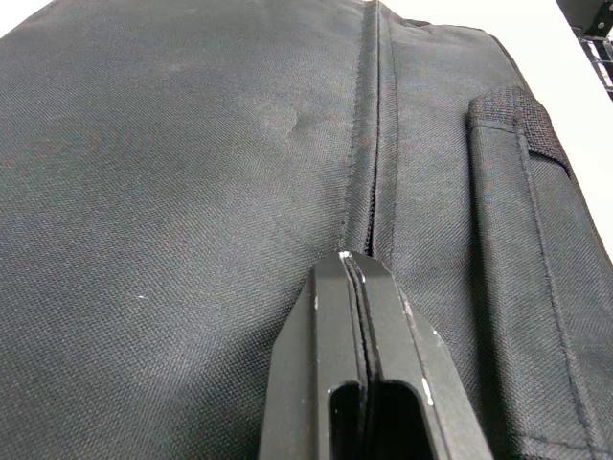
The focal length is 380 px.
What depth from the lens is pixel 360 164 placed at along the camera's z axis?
0.12 m

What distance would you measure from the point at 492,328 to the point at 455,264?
21 millimetres

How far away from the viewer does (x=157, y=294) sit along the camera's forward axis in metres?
0.09

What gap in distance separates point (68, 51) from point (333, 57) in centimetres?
11.0

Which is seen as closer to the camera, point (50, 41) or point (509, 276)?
point (509, 276)

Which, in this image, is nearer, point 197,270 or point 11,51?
point 197,270

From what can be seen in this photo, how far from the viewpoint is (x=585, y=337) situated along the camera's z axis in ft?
0.30

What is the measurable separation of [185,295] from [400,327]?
0.05 meters

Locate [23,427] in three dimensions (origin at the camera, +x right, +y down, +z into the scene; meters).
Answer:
(-0.053, 0.037, 0.069)

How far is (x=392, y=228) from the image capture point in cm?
10.7

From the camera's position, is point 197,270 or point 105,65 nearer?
point 197,270

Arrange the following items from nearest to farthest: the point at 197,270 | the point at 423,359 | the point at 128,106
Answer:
the point at 423,359 < the point at 197,270 < the point at 128,106

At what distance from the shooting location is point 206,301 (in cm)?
8.7

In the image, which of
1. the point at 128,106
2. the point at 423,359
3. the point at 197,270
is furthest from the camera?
the point at 128,106

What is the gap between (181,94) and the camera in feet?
0.44

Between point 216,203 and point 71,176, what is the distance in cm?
4.4

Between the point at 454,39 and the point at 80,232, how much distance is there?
0.20 m

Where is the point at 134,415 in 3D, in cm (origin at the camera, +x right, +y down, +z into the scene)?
(-3.3, 3.6, 7.2)

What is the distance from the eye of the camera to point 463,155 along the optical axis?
0.13 metres

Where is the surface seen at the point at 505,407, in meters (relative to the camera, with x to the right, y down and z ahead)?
(0.039, 0.036, 0.074)

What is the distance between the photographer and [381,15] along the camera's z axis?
0.667 ft

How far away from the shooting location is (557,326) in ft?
0.29

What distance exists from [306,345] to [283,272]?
0.03 meters
